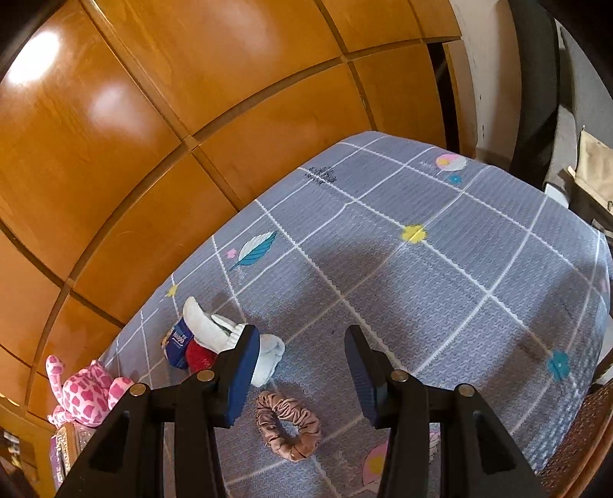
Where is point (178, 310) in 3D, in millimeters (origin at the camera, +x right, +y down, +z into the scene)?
(-195, 69, 333)

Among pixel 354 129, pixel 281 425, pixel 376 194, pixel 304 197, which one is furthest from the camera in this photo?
pixel 354 129

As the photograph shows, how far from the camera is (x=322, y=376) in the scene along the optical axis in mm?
195

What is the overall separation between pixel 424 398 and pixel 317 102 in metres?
0.513

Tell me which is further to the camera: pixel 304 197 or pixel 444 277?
pixel 304 197

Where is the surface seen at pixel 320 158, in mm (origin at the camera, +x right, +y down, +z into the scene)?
(35, -210, 420)

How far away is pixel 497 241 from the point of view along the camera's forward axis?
18.4cm

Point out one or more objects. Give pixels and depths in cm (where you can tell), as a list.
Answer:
- plush [86,395]
- scrunchie [287,429]: 17.4 cm
- white sock [215,326]: 21.6 cm
- cover [422,287]: 20.1 cm
- glittery box [69,441]

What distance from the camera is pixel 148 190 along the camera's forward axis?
0.333 meters

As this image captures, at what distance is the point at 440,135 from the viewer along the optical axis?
63.6cm

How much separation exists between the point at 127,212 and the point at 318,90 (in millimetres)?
439

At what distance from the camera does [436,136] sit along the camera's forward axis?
2.066 feet

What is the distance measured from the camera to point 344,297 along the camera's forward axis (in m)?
0.234

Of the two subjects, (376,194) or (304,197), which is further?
(304,197)

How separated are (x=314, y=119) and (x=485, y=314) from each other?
0.456 metres

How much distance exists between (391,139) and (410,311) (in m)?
0.337

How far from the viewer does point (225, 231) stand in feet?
1.316

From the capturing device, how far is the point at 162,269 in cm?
42.0
